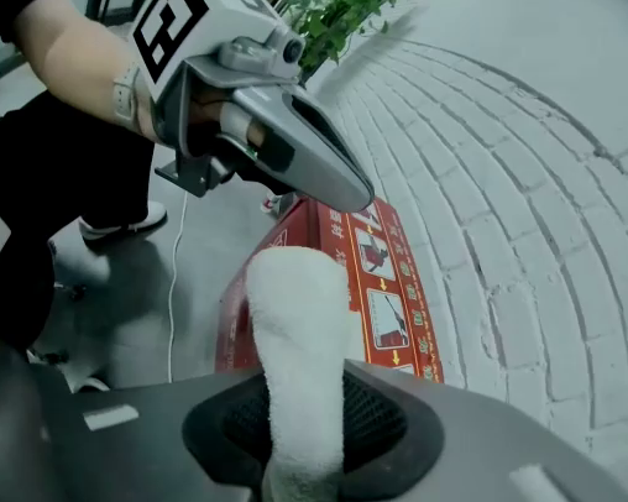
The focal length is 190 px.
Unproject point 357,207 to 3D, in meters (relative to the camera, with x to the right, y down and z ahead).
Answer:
(0.030, -0.030, 0.124)

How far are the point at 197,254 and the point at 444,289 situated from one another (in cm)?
76.7

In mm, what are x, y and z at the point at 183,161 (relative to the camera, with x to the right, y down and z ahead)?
(-105, -74, 128)

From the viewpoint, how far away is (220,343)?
0.477m

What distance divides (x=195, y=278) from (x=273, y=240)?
0.462 m

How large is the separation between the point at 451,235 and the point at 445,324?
0.161m

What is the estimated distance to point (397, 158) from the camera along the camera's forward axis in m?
0.465

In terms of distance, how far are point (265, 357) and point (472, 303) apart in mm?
317

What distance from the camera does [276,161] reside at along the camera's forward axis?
0.103 meters

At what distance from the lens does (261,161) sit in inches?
4.15

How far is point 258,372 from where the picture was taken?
8.1cm

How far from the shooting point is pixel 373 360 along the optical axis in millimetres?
144

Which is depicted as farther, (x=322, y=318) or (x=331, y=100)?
(x=331, y=100)

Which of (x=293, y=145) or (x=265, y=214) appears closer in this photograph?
(x=293, y=145)

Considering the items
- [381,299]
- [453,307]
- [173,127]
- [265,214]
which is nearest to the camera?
[173,127]

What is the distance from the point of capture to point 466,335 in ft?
0.737

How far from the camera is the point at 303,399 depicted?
0.070 meters

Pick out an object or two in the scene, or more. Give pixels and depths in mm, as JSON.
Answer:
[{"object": "rolled white cloth", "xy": [296, 343], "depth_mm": 80}]
